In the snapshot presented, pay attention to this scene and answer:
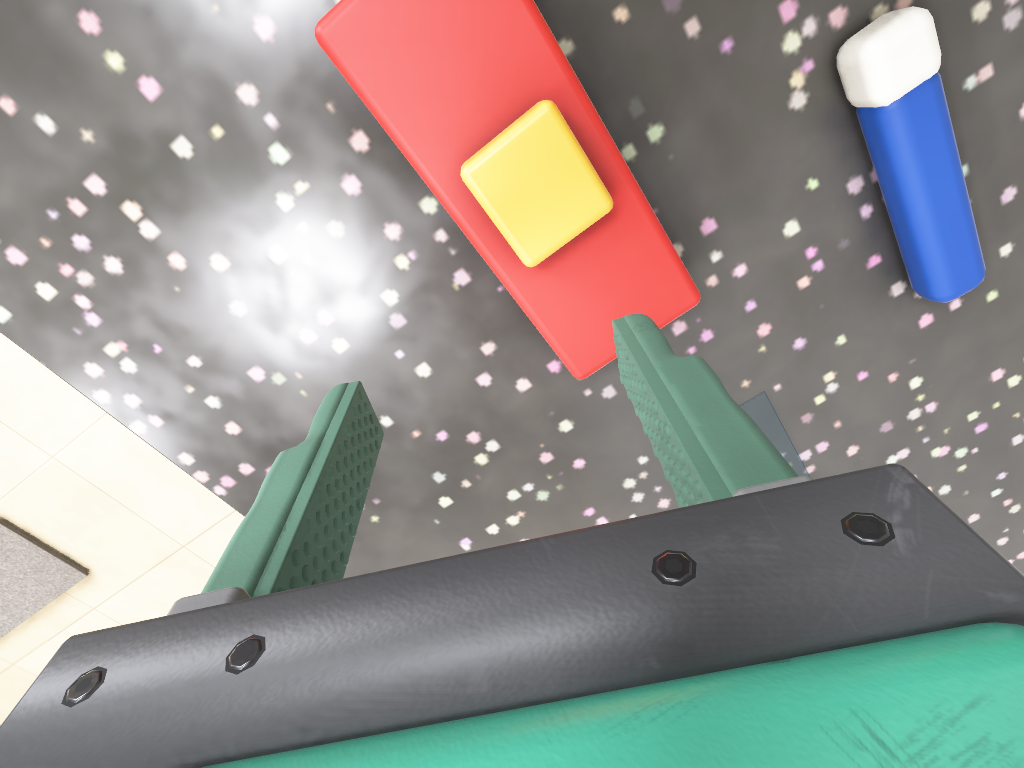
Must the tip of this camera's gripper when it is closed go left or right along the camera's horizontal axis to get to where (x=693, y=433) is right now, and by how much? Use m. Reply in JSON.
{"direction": "right", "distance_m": 0.039}

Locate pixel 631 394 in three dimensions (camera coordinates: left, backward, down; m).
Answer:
(-0.031, -0.136, 0.003)

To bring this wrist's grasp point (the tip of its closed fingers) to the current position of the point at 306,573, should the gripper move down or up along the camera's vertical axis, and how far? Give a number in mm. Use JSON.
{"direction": "down", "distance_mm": 37}

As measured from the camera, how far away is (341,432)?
12.9 centimetres

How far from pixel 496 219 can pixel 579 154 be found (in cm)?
4.1

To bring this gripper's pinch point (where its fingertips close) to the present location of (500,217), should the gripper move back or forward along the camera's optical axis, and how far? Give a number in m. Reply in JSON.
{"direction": "forward", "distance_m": 0.059}

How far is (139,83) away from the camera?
9.22 inches

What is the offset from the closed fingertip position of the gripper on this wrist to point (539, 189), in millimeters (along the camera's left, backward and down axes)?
(-17, -55, -76)

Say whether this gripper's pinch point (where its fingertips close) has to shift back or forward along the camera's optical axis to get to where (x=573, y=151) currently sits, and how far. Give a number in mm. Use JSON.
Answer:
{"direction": "forward", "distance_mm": 50}

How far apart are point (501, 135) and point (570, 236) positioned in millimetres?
48

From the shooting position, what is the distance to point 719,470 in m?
0.09

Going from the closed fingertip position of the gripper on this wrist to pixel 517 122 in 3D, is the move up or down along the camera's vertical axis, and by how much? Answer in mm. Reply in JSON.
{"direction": "up", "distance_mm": 98}

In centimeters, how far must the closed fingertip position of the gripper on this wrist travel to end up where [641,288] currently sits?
12.6

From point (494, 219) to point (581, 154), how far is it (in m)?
0.04

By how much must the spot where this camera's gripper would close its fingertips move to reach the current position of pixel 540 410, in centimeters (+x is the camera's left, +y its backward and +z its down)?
(-2.4, -17.8, 1.8)

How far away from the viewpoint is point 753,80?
0.25 m

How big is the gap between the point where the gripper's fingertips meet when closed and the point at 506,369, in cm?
16.3

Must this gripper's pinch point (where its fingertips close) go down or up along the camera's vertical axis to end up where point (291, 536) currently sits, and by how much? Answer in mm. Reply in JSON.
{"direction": "down", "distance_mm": 30}

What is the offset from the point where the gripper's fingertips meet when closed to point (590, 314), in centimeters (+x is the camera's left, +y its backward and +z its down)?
(-4.4, -10.1, -3.2)

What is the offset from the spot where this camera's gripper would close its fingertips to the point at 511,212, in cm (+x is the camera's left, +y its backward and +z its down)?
(-0.6, -5.8, -6.8)
